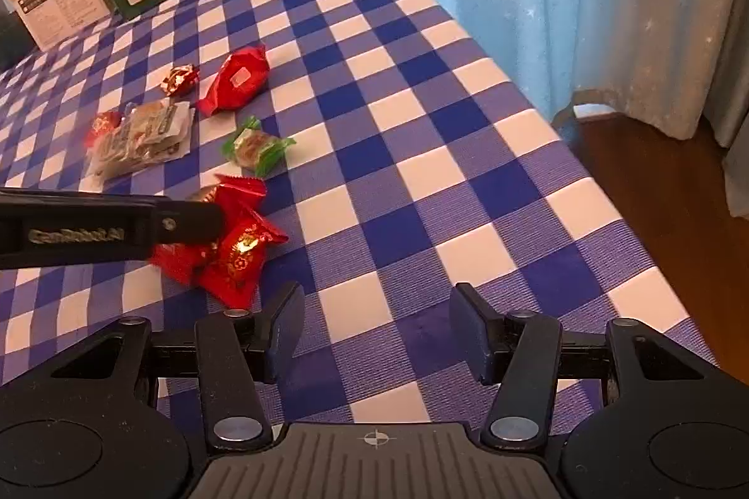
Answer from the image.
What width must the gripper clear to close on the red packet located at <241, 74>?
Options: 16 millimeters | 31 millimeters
31 millimeters
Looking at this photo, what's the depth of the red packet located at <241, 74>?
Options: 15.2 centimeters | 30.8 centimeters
30.8 centimeters
